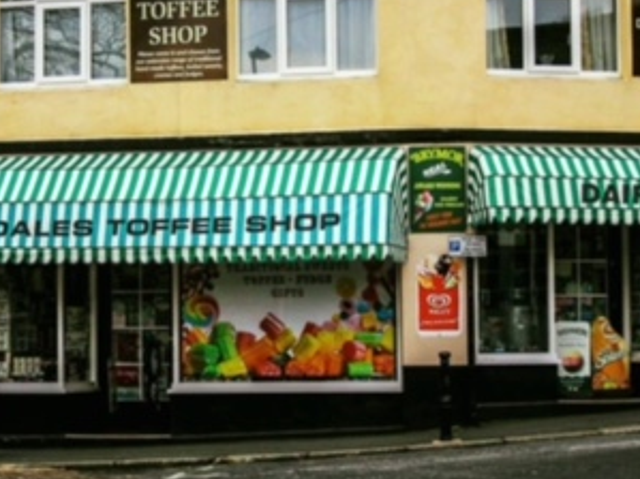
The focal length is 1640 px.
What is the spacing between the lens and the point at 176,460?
61.6 ft

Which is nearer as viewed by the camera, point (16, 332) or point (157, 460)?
point (157, 460)

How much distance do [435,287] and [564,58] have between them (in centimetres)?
381

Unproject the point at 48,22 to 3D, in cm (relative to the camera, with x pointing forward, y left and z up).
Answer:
(2336, 388, 310)

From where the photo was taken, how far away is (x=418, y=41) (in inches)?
869

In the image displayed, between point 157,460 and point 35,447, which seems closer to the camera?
point 157,460

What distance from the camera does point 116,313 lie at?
23.1 m

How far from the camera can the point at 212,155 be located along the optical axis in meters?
22.4

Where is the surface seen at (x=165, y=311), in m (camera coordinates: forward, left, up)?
(22.93, 2.16, -1.00)

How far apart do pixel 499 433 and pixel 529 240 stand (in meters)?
3.50

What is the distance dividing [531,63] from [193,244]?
5.35m

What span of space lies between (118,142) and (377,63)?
3.79m

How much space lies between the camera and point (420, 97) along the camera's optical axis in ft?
72.2

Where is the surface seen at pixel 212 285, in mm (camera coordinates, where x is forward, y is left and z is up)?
(22344, 1459, -627)

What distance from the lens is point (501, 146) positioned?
22.1 metres

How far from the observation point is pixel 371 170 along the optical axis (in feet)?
69.8

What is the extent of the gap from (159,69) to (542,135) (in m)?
5.36

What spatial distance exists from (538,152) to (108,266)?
6228mm

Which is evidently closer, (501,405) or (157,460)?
(157,460)

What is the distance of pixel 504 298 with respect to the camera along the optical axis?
22524 millimetres

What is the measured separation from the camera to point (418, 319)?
853 inches
